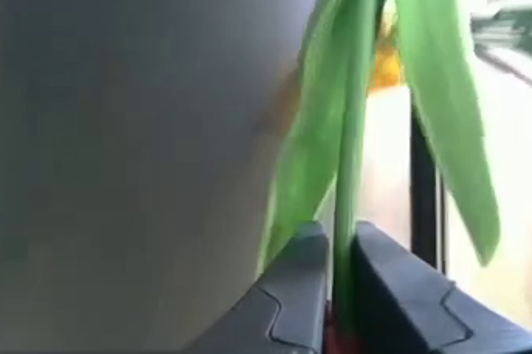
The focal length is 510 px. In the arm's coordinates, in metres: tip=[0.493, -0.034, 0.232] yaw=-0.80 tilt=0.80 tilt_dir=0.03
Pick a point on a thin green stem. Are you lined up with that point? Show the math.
Thin green stem: at (365, 17)
Where the gripper would land if lowered straight down: (83, 258)
Gap right in the image ≈ -0.003 m
Gap up in the image ≈ 0.049 m
Image right, in the arm's axes = (cos(yaw), sin(yaw)) = (cos(-0.80), sin(-0.80)) = (0.697, -0.717)
Image up, in the arm's axes = (-sin(yaw), cos(yaw)) = (0.717, 0.697)
Move = gap right · image right + gap up · image up = -0.003 · (0.697, -0.717) + 0.049 · (0.717, 0.697) = (0.033, 0.036) m
Goal = tip + move = (0.493, -0.034) + (0.033, 0.036) = (0.526, 0.002) m
Length of the move = √(0.033² + 0.036²) = 0.049 m
Lined up (within 0.02 m)? 0.049 ≥ 0.02, so no
